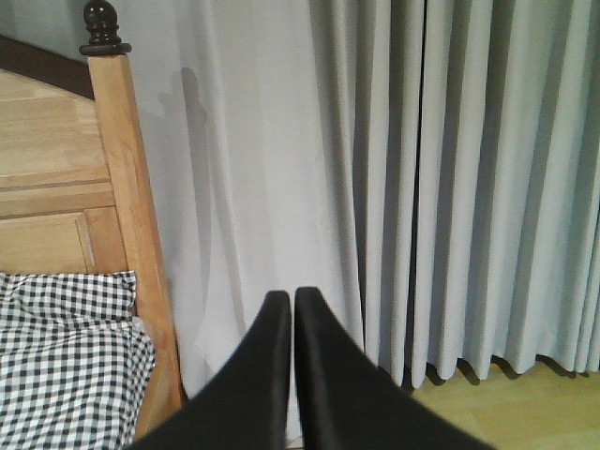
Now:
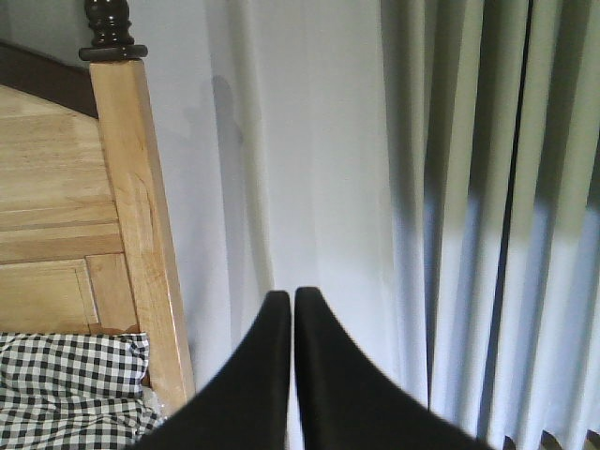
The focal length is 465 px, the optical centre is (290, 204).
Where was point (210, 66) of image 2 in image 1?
[179, 59]
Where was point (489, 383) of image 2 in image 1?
[411, 317]
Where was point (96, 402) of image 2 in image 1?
[96, 322]
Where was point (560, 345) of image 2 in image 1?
[466, 284]
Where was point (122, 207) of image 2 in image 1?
[113, 169]
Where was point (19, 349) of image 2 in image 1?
[31, 284]
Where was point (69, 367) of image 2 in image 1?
[73, 297]
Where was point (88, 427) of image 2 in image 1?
[93, 335]
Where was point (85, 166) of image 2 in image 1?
[84, 137]
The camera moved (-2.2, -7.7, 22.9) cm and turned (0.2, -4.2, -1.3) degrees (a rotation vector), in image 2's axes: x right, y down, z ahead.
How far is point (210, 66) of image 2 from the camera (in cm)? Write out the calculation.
In image 1: (179, 59)
Lens distortion: small
Corrected for the turn = (179, 59) rotated by (-0.2, 4.2, 1.3) degrees = (218, 61)
Shift in x = 218 - 210 = 8 px, too small to triangulate
Depth by eye ~ 79.2 cm
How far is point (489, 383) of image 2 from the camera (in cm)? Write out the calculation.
In image 1: (411, 317)
Lens distortion: small
Corrected for the turn = (411, 317) rotated by (-0.2, 4.2, 1.3) degrees = (446, 324)
Shift in y = 324 - 383 = -59 px
Pixels from centre = 324 - 204 = 120 px
Depth = (focal length * move down - pixels from centre * move ahead) / shift = (465 * (-7.7) - 120 * 22.9) / (-59) = (-3580.5 - 2748) / (-59) = -6328.5 / (-59) = 107.3 cm
